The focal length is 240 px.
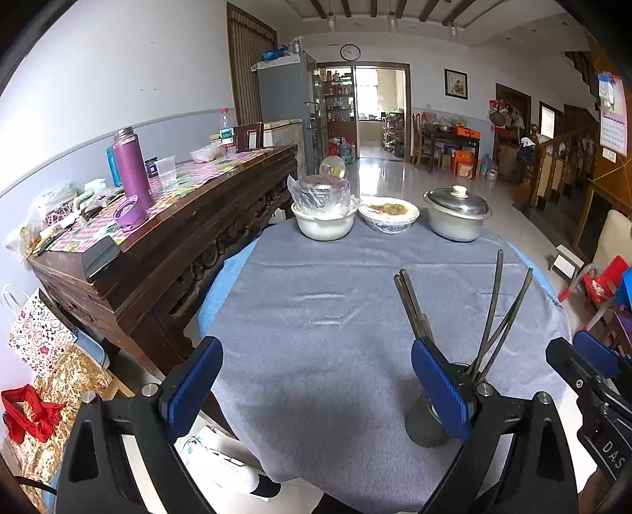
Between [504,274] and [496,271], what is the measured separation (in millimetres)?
424

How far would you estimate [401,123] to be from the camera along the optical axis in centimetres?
402.3

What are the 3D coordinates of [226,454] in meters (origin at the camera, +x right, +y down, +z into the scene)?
(-0.325, 0.669, 0.655)

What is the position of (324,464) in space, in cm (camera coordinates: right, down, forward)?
(1.2, 24.0, 23.1)

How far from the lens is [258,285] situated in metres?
0.520

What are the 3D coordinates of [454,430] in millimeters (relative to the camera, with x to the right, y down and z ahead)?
(49, 56, 61)

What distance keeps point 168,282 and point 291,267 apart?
0.281m

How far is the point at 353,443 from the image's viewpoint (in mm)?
251

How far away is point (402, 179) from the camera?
10.542ft

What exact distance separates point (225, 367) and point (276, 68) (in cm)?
323.0

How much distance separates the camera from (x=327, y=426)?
0.275m

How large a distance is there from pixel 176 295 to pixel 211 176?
34.4cm

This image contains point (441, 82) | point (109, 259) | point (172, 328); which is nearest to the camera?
point (109, 259)

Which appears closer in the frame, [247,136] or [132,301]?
[132,301]

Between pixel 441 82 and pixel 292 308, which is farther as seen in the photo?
pixel 441 82

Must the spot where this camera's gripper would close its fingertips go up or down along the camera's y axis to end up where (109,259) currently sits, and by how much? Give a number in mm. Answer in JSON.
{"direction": "up", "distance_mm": 52}

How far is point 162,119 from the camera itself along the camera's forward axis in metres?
1.203

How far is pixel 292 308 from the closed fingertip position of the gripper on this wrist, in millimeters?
333

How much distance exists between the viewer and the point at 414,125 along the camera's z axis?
12.251ft

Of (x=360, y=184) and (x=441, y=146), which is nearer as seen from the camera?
(x=360, y=184)

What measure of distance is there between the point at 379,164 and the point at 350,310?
417.9cm

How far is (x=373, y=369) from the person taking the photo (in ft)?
1.121

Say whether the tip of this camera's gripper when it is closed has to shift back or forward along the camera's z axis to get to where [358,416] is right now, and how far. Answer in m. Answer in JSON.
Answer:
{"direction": "forward", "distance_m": 0.152}

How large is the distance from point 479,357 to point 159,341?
497 millimetres

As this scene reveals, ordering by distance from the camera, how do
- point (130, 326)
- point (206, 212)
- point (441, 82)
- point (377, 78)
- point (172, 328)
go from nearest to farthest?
point (130, 326), point (172, 328), point (206, 212), point (441, 82), point (377, 78)

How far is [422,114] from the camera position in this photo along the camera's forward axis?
3.502 m

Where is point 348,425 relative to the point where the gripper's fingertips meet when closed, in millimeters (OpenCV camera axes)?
(45, 169, 143)
